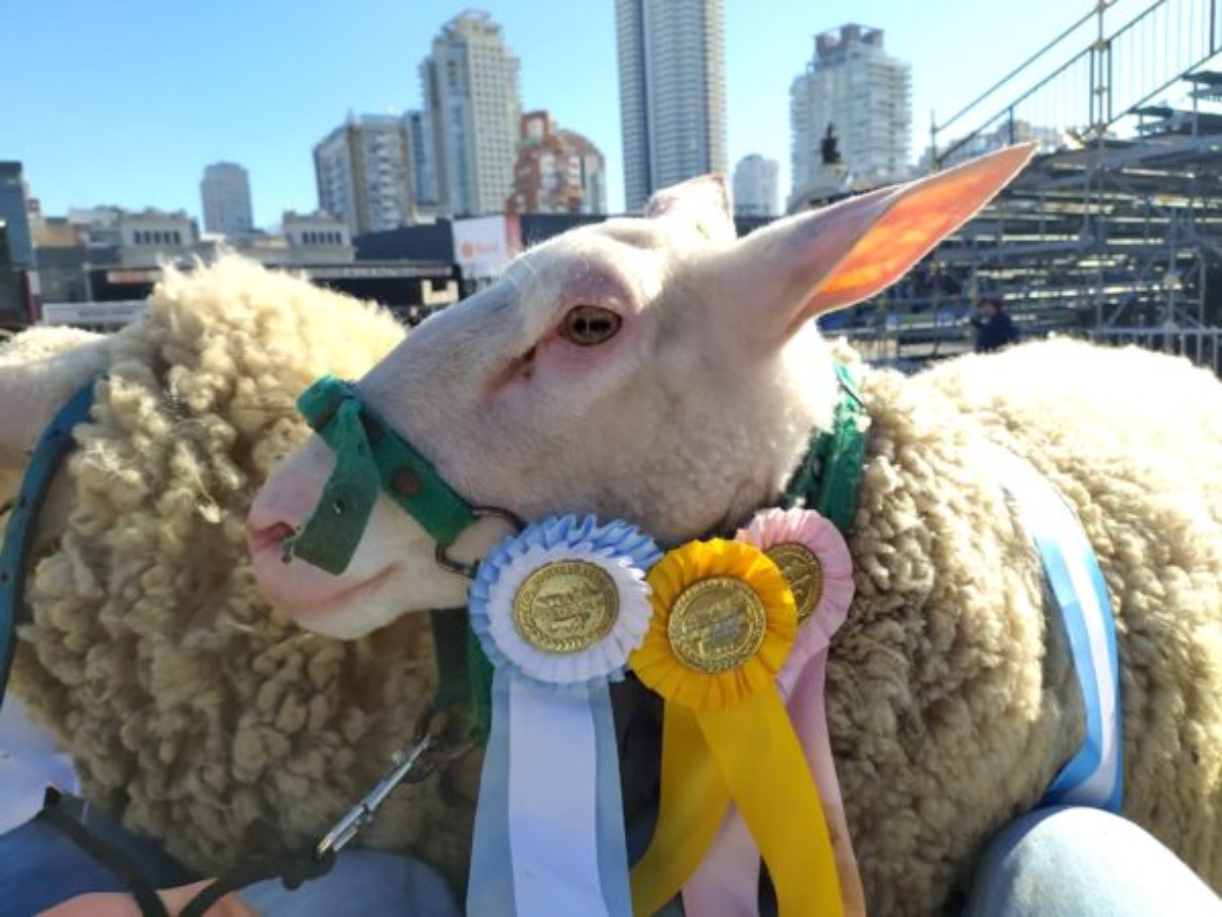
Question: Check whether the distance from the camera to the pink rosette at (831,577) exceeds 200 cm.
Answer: no

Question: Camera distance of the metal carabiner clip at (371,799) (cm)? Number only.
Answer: 80.5

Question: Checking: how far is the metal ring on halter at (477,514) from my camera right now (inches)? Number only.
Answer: 32.8

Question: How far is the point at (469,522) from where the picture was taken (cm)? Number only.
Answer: 83.3

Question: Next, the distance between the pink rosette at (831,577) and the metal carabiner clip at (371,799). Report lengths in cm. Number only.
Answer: 29.9

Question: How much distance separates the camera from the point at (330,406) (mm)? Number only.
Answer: 836

